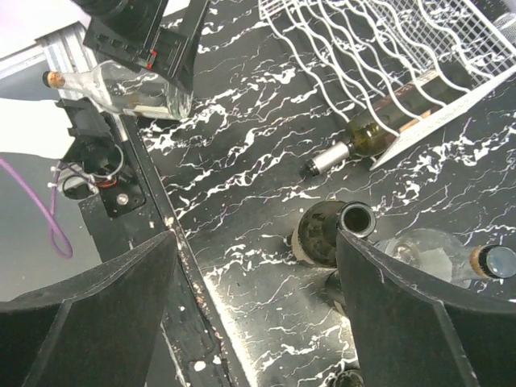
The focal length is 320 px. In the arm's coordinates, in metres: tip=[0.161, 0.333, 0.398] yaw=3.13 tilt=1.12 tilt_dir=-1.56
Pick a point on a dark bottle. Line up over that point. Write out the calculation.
Dark bottle: at (314, 235)
Spot straight below the gripper: (268, 268)
Offset right in the picture: about 0.051 m
Offset up in the picture: about 0.026 m
Picture right, in the arm's axes = (cos(yaw), sin(yaw)) = (cos(3.13), sin(3.13)) = (-1.000, 0.012)
Picture up, in the arm's axes = (-sin(yaw), cos(yaw)) = (-0.012, -1.000)
Move = offset right * picture right + offset up * picture up = 0.051 * (-1.000, 0.012) + 0.026 * (-0.012, -1.000) = (-0.051, -0.025) m
Target = tip + move = (0.161, 0.333) + (-0.051, -0.025) = (0.110, 0.308) m
Length of the move = sqrt((-0.051)^2 + (-0.025)^2) = 0.057 m
Already lined up (within 0.02 m)? 0.057 >= 0.02, so no
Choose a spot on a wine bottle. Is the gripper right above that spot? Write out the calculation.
Wine bottle: at (366, 140)
Spot straight below the gripper: (268, 268)
Offset right in the picture: about 0.155 m
Offset up in the picture: about 0.192 m
Picture right, in the arm's axes = (cos(yaw), sin(yaw)) = (cos(3.13), sin(3.13)) = (-1.000, 0.012)
Picture up, in the arm's axes = (-sin(yaw), cos(yaw)) = (-0.012, -1.000)
Move = offset right * picture right + offset up * picture up = 0.155 * (-1.000, 0.012) + 0.192 * (-0.012, -1.000) = (-0.157, -0.190) m
Target = tip + move = (0.161, 0.333) + (-0.157, -0.190) = (0.004, 0.143) m
Length of the move = sqrt((-0.157)^2 + (-0.190)^2) = 0.246 m
Lined up (within 0.02 m)? 0.246 >= 0.02, so no
